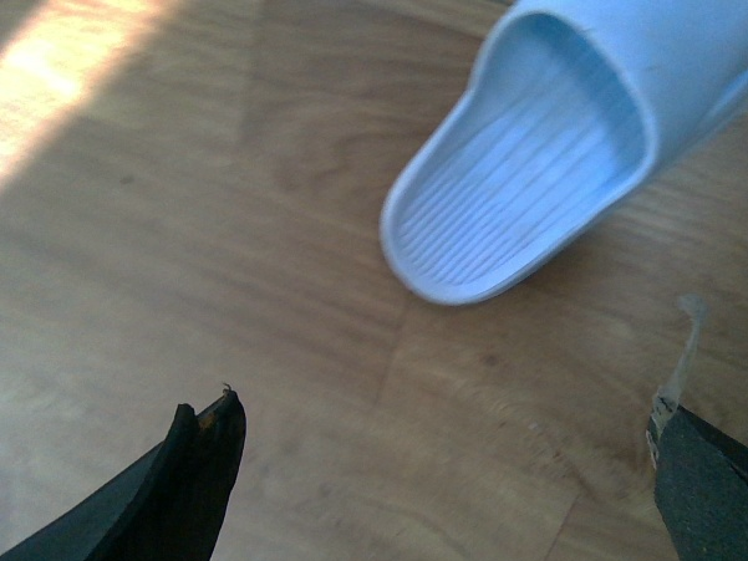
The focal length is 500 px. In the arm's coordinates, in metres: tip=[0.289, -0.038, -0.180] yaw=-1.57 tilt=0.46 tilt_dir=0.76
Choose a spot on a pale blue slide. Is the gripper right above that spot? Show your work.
Pale blue slide: at (588, 96)
Going straight down, the gripper lands at: (518, 286)
Gap right in the picture ≈ 0.027 m
Gap up in the picture ≈ 0.092 m
Picture right, in the arm's axes = (cos(yaw), sin(yaw)) = (cos(-1.57), sin(-1.57)) = (0.001, -1.000)
Picture up, in the arm's axes = (-sin(yaw), cos(yaw)) = (1.000, 0.001)
Move = gap right * picture right + gap up * picture up = 0.027 * (0.001, -1.000) + 0.092 * (1.000, 0.001) = (0.092, -0.027) m
Goal = tip + move = (0.289, -0.038) + (0.092, -0.027) = (0.381, -0.065) m
Length of the move = sqrt(0.092^2 + (-0.027)^2) = 0.096 m
Lined up (within 0.02 m)? 0.096 >= 0.02, so no
